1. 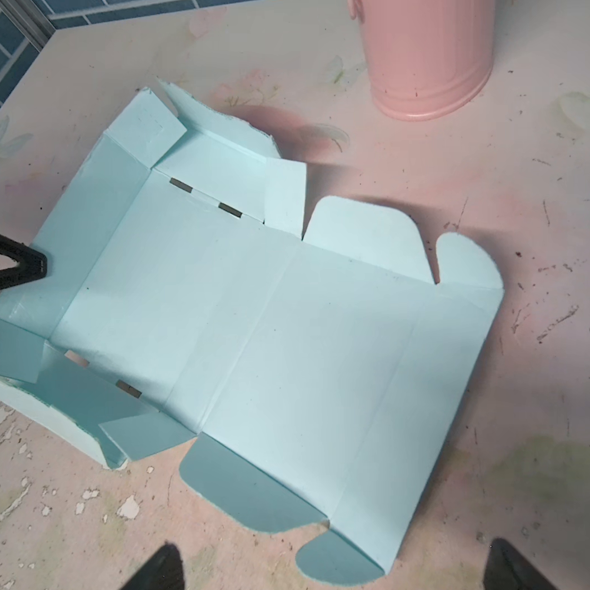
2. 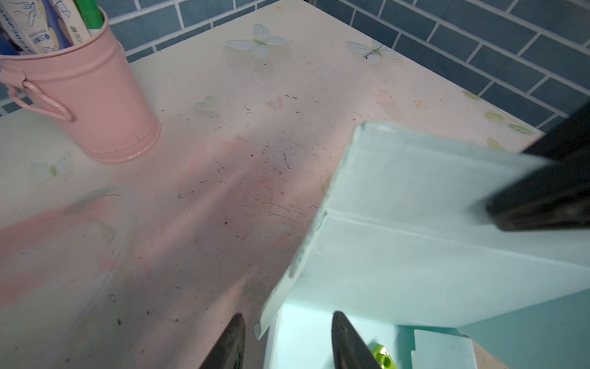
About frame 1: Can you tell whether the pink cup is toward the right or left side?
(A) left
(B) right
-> (B)
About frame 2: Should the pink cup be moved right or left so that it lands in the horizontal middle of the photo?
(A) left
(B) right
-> (B)
